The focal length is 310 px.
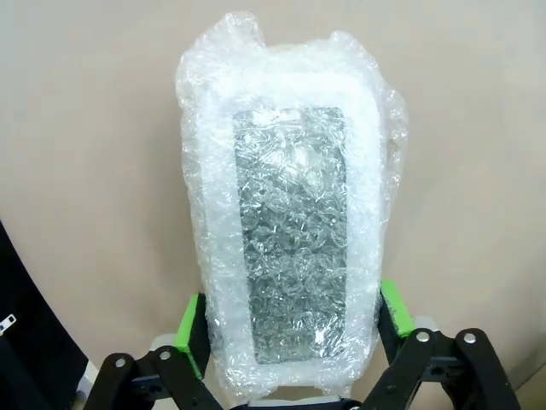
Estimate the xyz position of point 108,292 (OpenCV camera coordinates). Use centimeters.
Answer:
(-10.3, 5.3, 17.0)

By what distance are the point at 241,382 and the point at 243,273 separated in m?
0.059

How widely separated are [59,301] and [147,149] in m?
0.124

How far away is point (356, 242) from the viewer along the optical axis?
0.119 metres

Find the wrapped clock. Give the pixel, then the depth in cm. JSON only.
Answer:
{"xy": [290, 248], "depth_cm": 11.7}

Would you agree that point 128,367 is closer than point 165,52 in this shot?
Yes

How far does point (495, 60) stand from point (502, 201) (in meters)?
0.100

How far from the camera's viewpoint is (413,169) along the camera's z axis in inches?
6.60

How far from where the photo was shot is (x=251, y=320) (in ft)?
0.405

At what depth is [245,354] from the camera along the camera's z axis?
0.127 metres

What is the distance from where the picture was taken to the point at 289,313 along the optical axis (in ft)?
0.407

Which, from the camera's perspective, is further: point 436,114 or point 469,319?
point 469,319

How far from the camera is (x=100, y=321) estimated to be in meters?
0.174

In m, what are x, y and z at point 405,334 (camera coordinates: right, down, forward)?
(0.049, 0.046, 0.099)

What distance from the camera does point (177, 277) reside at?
0.171 metres

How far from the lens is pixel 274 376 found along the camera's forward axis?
131 mm

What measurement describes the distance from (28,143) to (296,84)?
0.544ft

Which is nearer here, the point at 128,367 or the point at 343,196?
the point at 128,367
